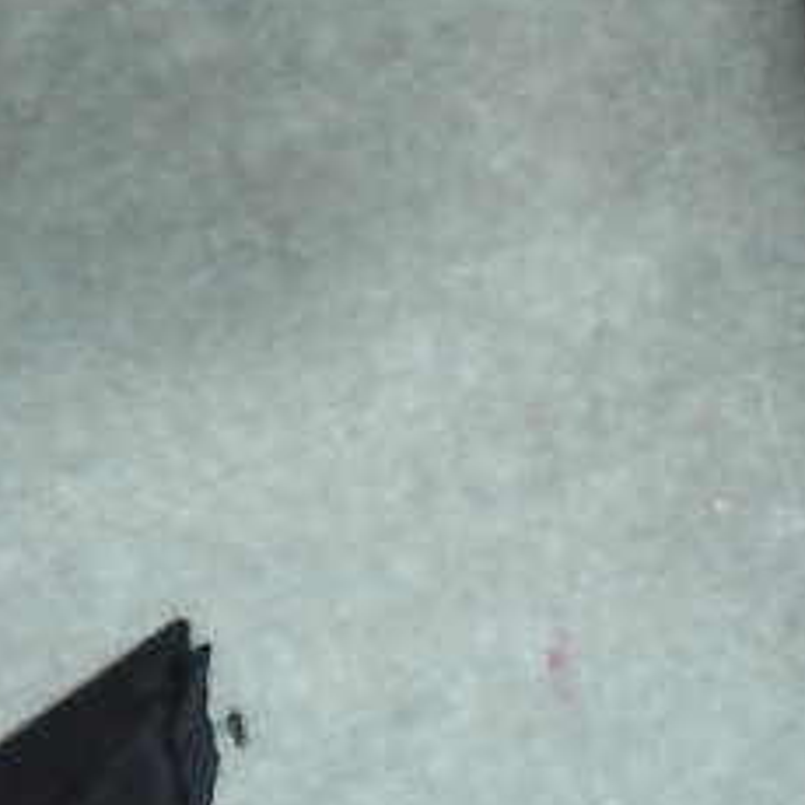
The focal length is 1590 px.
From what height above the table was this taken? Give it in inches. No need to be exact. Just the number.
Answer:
8
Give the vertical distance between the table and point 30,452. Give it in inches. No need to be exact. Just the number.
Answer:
0
